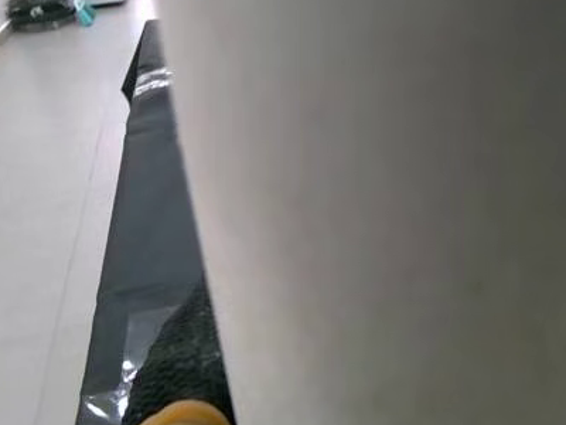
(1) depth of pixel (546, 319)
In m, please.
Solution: 0.048 m
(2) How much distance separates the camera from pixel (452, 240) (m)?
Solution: 0.047 m
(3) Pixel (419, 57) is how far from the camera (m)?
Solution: 0.041 m
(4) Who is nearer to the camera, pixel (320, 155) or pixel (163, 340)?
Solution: pixel (320, 155)
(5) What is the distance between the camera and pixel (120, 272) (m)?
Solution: 0.355 m
